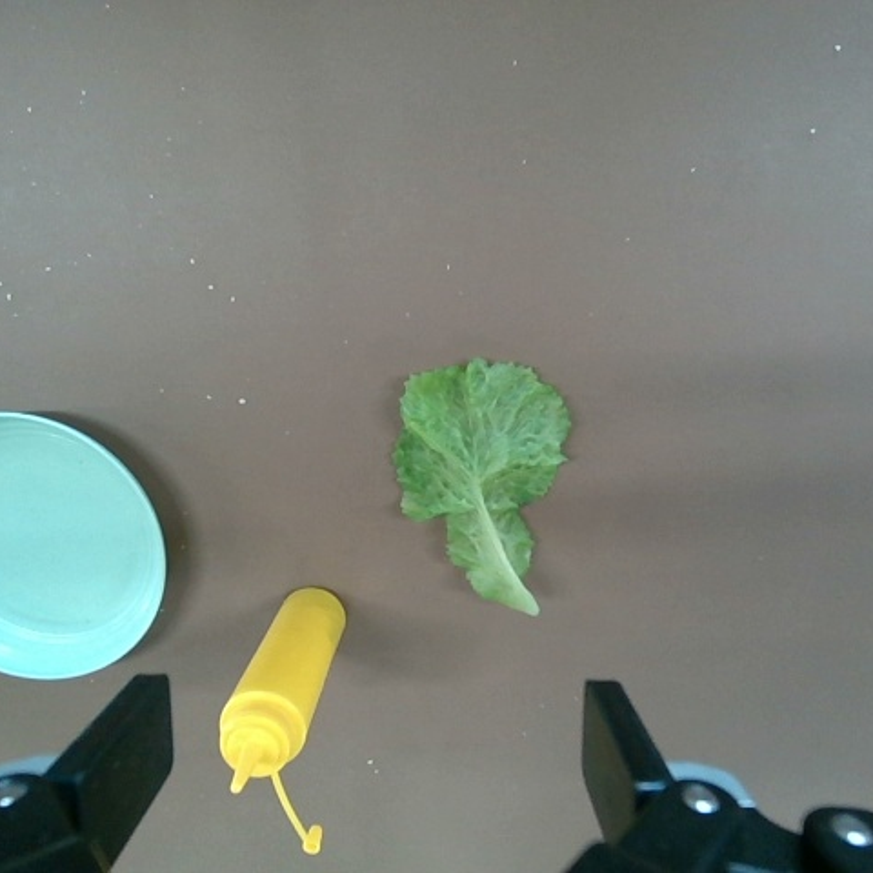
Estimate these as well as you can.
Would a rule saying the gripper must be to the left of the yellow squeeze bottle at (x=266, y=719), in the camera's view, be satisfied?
no

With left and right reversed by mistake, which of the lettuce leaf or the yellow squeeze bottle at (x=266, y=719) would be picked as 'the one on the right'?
the yellow squeeze bottle

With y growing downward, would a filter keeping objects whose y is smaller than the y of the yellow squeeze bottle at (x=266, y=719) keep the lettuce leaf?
yes

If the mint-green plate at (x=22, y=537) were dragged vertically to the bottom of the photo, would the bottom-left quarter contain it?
yes

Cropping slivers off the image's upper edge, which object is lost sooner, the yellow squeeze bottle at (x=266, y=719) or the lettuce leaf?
the lettuce leaf

